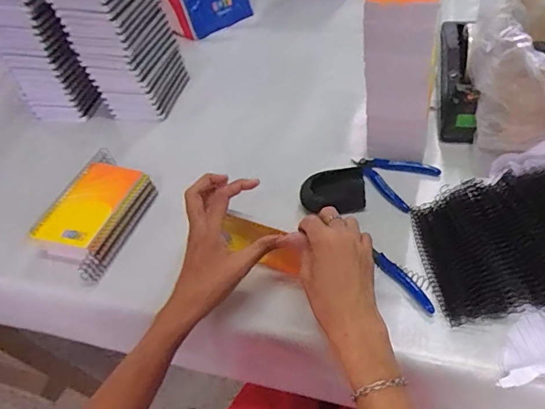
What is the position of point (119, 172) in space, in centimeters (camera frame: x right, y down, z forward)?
(-19.8, -4.3, 62.8)

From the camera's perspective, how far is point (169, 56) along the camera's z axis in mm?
740

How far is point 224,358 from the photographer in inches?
22.02

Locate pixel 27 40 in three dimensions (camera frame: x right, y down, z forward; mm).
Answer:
(-331, -225, 668)

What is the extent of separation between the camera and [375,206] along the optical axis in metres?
0.571

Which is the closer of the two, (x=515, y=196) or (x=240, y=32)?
(x=515, y=196)

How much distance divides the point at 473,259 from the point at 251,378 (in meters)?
0.316

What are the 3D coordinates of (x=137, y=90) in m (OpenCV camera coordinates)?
(-0.199, -0.170, 0.706)

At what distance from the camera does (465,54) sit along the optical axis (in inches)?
23.43

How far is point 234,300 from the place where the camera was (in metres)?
0.527

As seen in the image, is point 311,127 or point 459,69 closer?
point 459,69

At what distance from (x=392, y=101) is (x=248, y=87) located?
30.2 centimetres

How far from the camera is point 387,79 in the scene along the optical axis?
0.528 metres

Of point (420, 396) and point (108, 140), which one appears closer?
point (420, 396)

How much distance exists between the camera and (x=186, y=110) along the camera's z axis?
756mm

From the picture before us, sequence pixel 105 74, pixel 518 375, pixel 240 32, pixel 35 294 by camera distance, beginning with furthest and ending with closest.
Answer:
1. pixel 240 32
2. pixel 105 74
3. pixel 35 294
4. pixel 518 375

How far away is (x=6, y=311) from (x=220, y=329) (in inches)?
13.14

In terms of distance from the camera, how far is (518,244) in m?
0.519

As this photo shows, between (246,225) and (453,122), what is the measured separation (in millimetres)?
325

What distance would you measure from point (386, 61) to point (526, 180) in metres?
0.224

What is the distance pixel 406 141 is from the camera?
1.966 ft

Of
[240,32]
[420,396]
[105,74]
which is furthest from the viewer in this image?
[240,32]

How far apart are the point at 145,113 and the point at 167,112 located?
0.033 meters
